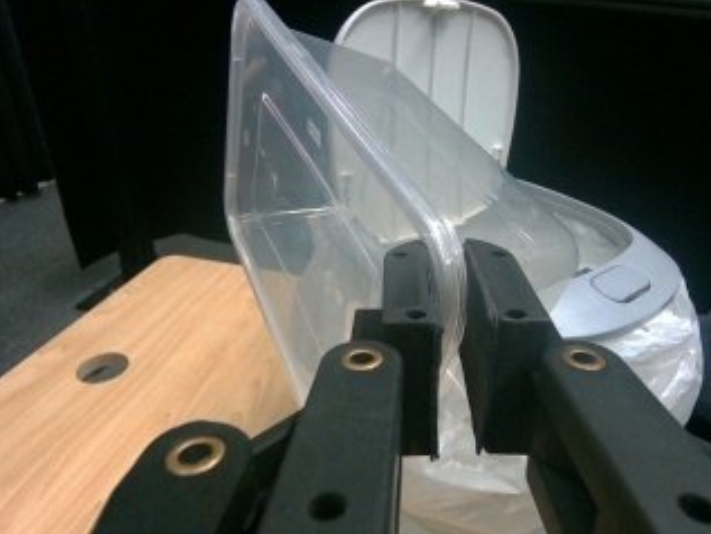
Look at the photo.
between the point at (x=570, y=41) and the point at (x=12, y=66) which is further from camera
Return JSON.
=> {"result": "point at (x=12, y=66)"}
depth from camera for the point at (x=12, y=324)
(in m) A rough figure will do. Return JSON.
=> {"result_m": 1.6}
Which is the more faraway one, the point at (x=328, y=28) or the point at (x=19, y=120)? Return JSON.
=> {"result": "point at (x=19, y=120)"}
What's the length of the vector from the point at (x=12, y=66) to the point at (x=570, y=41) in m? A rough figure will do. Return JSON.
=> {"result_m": 2.3}
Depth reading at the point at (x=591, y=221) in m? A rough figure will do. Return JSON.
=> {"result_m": 0.3}
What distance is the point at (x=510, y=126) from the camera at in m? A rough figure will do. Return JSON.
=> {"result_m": 0.4}
